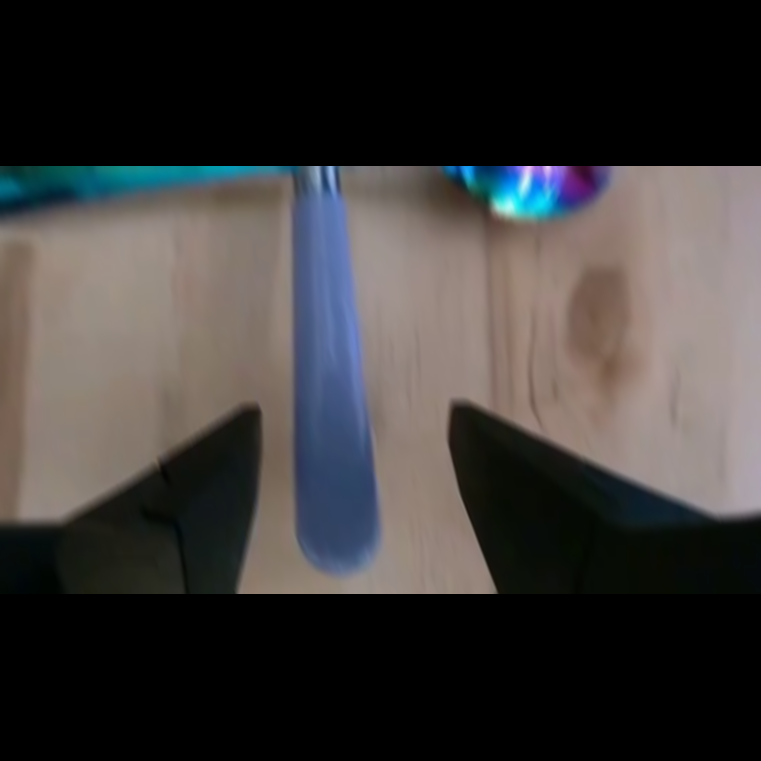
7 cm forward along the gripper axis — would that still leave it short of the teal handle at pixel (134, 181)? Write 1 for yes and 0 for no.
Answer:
0
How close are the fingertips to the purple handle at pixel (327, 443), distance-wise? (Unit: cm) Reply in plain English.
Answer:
I'd put it at 1.1 cm.
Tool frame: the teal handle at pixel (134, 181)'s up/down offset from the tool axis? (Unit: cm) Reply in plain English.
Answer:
5.3 cm up.
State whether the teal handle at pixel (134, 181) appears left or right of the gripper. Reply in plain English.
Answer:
I'd say left.
